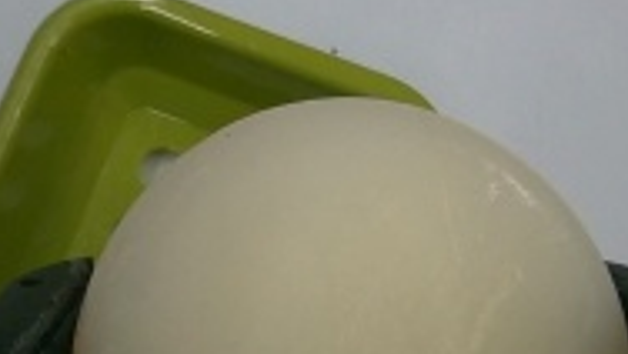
> please estimate depth for the green soap dish located at (65,161)
(Unit: m)
0.166
> Please tell me whether the surface at (85,81) or the surface at (332,285) is farther from the camera.
surface at (85,81)
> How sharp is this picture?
Rather soft and a bit blurry.
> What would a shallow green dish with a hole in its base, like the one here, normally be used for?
It looks like a soap dish, which holds a bar of soap and lets water drain away.
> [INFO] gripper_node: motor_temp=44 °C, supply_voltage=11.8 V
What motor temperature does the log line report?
44 °C
> How far away does the surface at (409,135) sit from the point where this was shot, in m?
0.083
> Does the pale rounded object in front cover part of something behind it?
Yes, it hides part of the green dish behind it.
